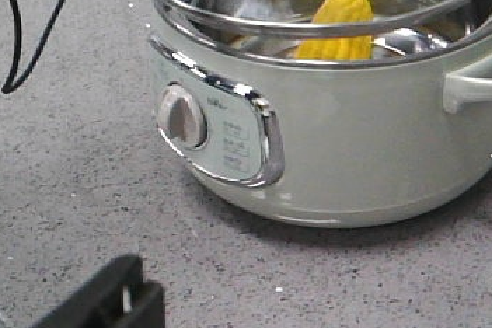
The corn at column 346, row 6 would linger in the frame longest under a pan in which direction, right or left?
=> right
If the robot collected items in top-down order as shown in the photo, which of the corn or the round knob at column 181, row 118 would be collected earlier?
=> the corn
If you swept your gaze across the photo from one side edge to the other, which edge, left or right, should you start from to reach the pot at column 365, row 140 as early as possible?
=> right
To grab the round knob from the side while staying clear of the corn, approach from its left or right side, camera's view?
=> left
